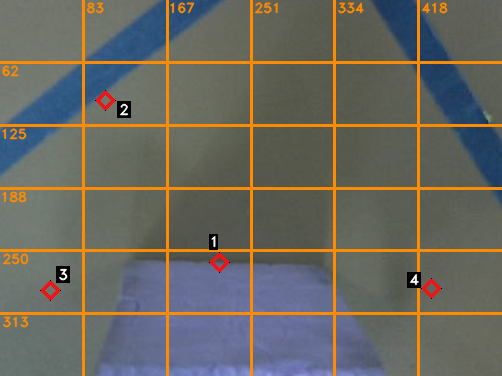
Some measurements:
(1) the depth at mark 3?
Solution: About 0.172m.
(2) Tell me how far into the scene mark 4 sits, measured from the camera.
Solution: About 0.185m.
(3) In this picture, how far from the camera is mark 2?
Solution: About 0.162m.
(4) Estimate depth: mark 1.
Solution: About 0.176m.
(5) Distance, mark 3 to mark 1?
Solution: About 0.052m.
